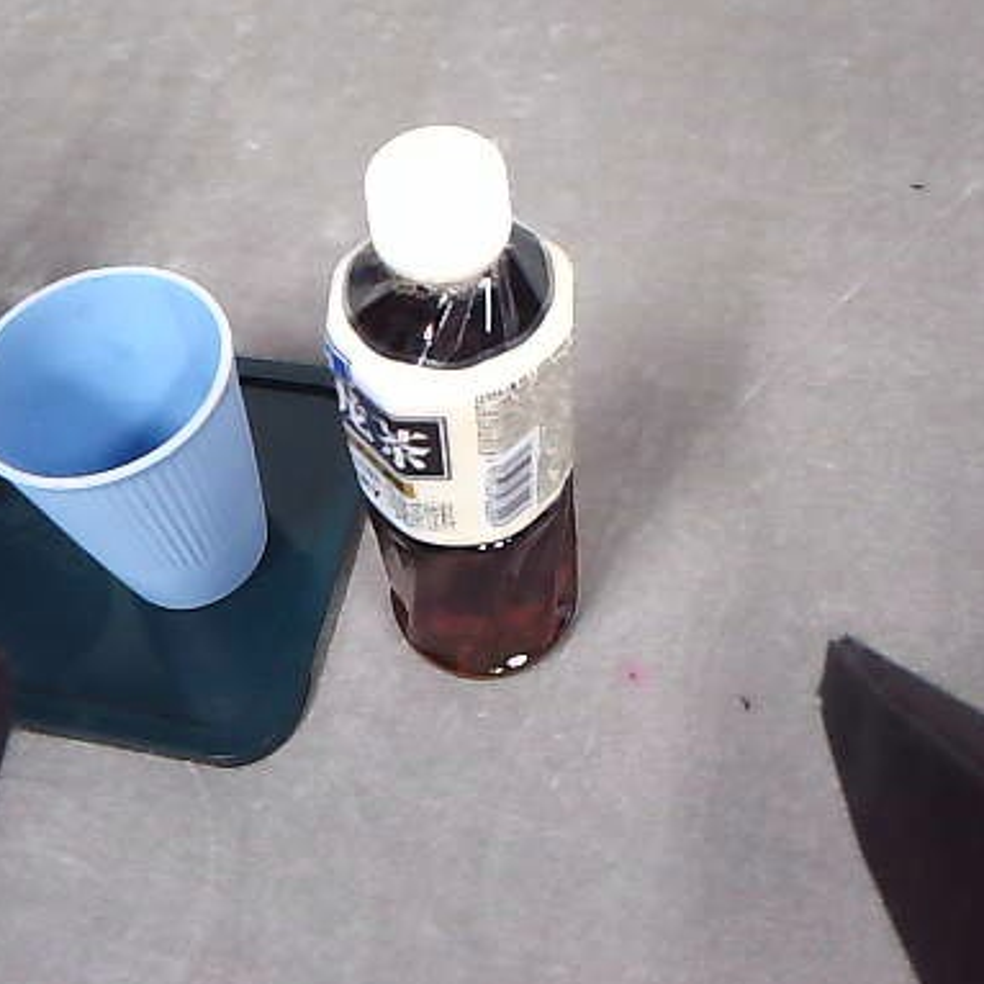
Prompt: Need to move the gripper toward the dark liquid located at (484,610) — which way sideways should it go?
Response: right

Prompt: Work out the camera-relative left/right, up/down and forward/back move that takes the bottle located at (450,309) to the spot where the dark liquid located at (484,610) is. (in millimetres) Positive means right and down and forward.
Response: (13, 84, 97)

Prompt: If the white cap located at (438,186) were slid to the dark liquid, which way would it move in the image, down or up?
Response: down

